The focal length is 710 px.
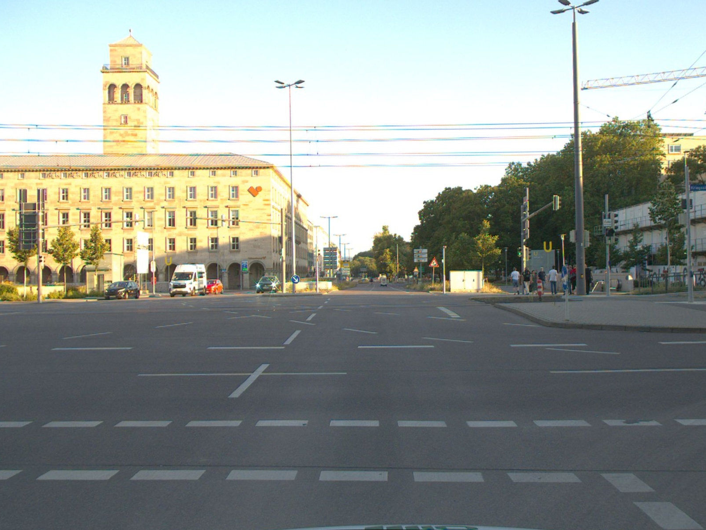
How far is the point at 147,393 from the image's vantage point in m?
9.00

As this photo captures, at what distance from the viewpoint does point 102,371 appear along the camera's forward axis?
35.7 ft

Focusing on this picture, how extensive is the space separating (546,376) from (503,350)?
2909mm

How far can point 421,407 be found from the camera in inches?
307

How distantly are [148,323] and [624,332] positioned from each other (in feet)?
41.8

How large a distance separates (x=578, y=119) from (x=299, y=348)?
27.8 m

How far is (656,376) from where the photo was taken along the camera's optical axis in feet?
31.4

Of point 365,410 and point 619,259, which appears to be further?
point 619,259

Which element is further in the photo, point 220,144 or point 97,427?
point 220,144

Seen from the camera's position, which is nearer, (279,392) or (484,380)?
(279,392)

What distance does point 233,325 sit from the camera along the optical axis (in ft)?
63.2

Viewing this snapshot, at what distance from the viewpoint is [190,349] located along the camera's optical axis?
13865 millimetres

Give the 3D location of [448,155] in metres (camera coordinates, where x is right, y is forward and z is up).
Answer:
(3.67, 27.25, 4.01)

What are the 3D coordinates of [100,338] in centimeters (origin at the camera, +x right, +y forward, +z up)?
(-570, 1639, -159)

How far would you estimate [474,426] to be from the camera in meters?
6.90

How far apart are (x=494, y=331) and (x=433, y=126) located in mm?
12495

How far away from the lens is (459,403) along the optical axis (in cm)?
798

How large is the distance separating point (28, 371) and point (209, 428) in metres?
5.41

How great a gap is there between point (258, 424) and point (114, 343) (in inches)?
354

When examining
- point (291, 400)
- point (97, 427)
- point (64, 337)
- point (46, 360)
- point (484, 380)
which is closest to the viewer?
point (97, 427)

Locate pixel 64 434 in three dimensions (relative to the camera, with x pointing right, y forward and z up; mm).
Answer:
(-2700, 6815, -1517)

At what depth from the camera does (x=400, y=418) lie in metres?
7.33

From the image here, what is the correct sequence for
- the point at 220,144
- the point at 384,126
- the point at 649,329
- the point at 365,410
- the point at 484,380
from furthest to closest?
the point at 220,144, the point at 384,126, the point at 649,329, the point at 484,380, the point at 365,410
